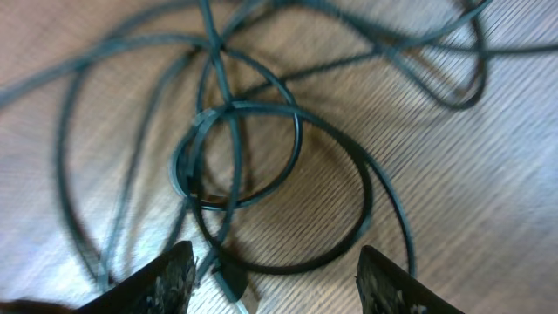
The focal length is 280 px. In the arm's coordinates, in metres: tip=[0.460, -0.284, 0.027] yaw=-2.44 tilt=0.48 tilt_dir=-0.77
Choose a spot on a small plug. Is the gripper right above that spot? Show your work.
Small plug: at (228, 278)
Spot straight below the gripper: (281, 231)
Offset right in the picture ≈ -0.023 m
Offset up in the picture ≈ -0.021 m
Picture right, in the arm's axes = (cos(yaw), sin(yaw)) = (cos(-2.44), sin(-2.44)) = (-0.764, -0.645)
Picture up, in the arm's axes = (-sin(yaw), cos(yaw)) = (0.645, -0.764)
Move = offset right × picture right + offset up × picture up = -0.023 × (-0.764, -0.645) + (-0.021) × (0.645, -0.764) = (0.004, 0.031) m
New position = tip + move = (0.460, -0.284) + (0.004, 0.031) = (0.464, -0.253) m
Distance to move = √(0.004² + 0.031²) = 0.031 m
Lined up (within 0.02 m)? 0.031 ≥ 0.02, so no
